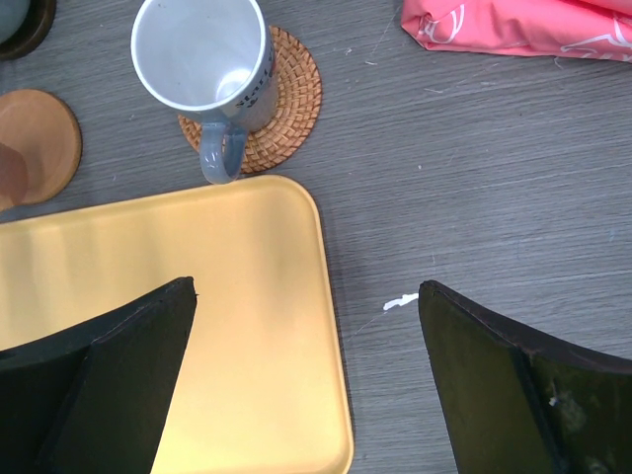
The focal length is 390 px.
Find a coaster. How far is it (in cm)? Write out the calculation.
Position in the image: (296, 94)
Edge pixels: (275, 165), (301, 42)
Apparent size = √((301 − 275)² + (165 − 42)²) = 126 px
True size ≈ 8.8 cm
Depth = focal length × true size ÷ apparent size = 390 × 8.8 ÷ 126 = 27.2 cm
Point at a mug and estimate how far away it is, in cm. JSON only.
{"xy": [202, 60], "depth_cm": 24.5}
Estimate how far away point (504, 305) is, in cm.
25.8
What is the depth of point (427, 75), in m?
0.27
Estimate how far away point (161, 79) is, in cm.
20.8
